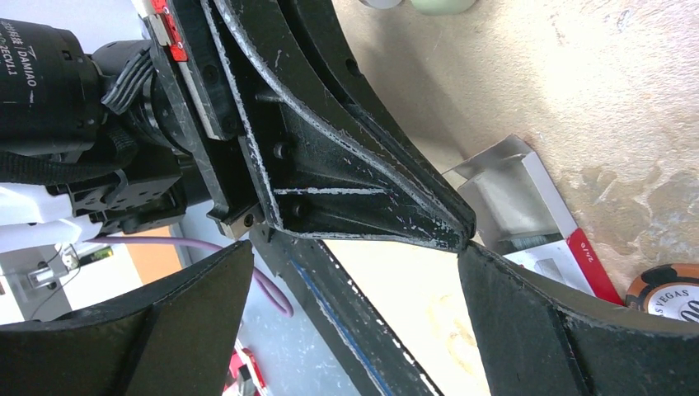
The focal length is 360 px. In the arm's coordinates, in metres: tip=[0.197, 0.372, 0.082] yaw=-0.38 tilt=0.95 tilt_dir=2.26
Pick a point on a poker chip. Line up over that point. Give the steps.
Poker chip: pixel (663, 290)
Going straight down, the gripper lands at: (457, 217)
Offset right in the image ≈ 0.089 m
Offset up in the image ≈ 0.004 m
Image right, in the arm's axes = (cos(yaw), sin(yaw)) = (cos(-0.38), sin(-0.38)) = (0.929, -0.371)
Image up, in the arm's axes = (-sin(yaw), cos(yaw)) = (0.371, 0.929)
Move = offset right * image right + offset up * image up = 0.089 * (0.929, -0.371) + 0.004 * (0.371, 0.929) = (0.084, -0.029) m
Target = tip + move = (0.197, 0.372) + (0.084, -0.029) = (0.281, 0.343) m
Length of the move = sqrt(0.084^2 + (-0.029)^2) = 0.089 m
Already lined up (within 0.02 m)? 0.089 >= 0.02, so no
